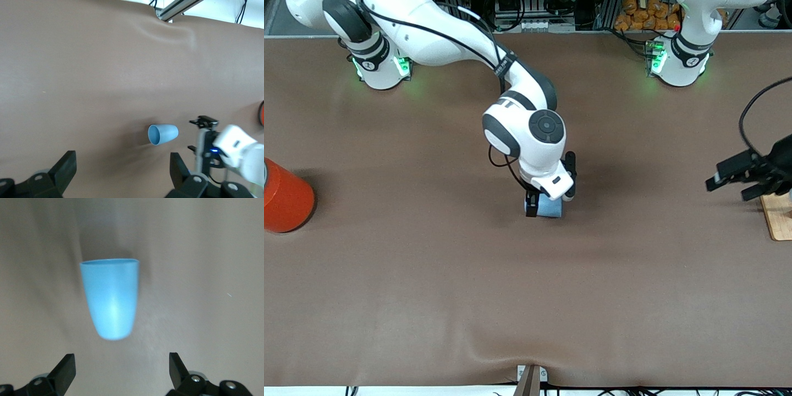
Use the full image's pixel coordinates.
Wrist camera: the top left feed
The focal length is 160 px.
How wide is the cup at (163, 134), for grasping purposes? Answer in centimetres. Around 7.1 centimetres
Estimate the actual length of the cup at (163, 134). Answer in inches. Around 4.7 inches
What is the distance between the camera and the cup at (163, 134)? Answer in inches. Around 22.6 inches
